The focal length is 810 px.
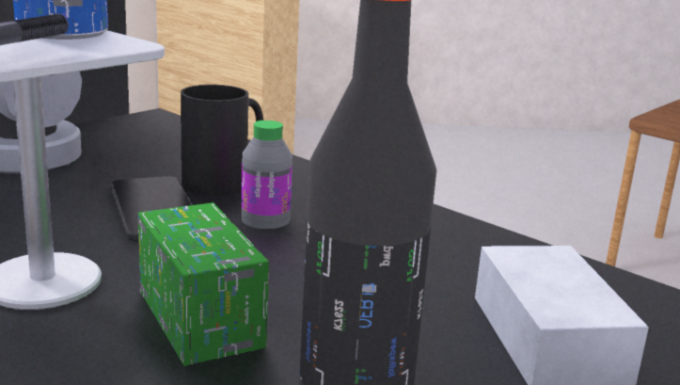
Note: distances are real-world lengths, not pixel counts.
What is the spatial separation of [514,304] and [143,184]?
1.559 feet

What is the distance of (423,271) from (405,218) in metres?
0.047

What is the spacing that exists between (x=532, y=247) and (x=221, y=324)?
28.5 centimetres

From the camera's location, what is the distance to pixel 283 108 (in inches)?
110.38

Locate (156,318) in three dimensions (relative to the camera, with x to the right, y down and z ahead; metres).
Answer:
(-0.149, 0.103, 0.660)

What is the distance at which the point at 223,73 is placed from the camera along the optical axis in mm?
2812

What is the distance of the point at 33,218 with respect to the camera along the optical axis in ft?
2.211

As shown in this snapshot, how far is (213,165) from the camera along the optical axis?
0.912 meters

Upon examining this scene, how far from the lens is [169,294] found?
61.2 centimetres

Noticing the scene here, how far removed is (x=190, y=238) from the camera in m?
0.632

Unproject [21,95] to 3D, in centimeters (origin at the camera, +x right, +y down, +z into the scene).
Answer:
(-25.0, -7.6, 63.7)

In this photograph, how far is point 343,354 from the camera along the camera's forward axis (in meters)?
0.486

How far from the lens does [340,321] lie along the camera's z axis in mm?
479

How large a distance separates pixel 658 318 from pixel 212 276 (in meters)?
0.399

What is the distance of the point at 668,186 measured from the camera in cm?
255.1

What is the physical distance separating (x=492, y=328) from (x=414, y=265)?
0.230 metres

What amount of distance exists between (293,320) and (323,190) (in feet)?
0.781

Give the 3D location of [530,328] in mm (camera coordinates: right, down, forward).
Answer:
(142, 100, 595)
